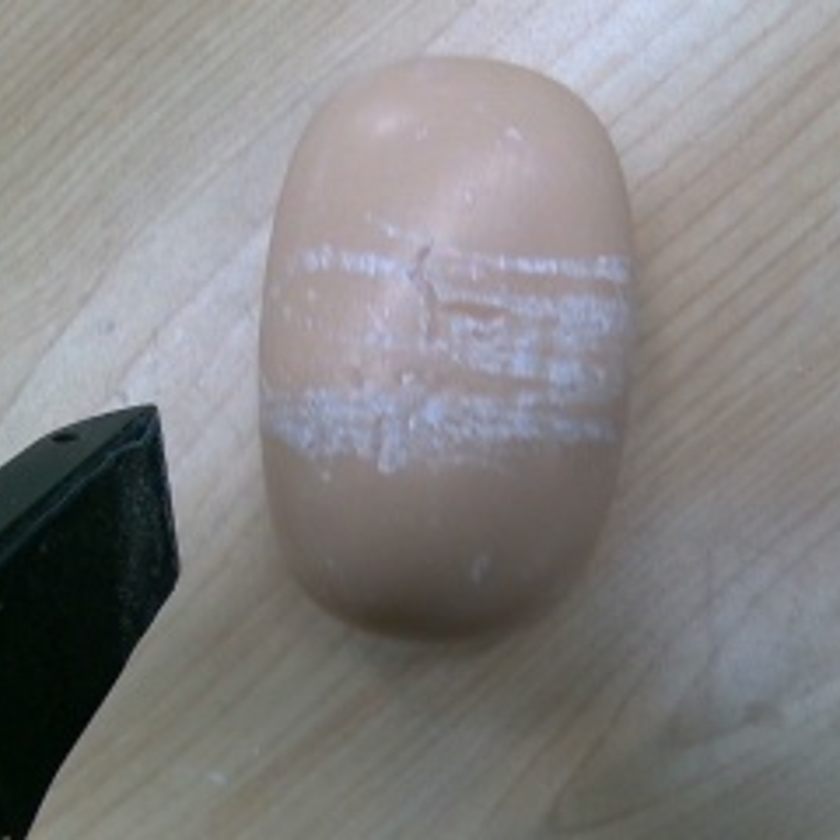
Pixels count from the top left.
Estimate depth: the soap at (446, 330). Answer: 107 millimetres.
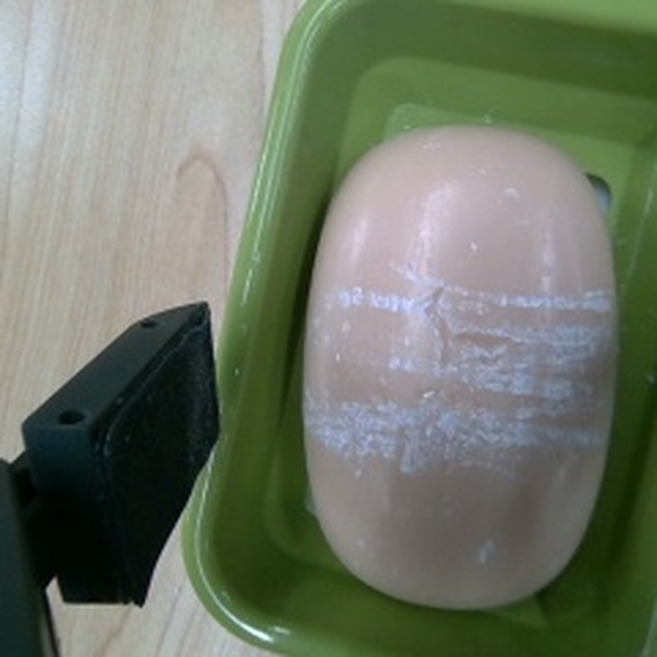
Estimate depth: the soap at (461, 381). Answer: 102 millimetres.
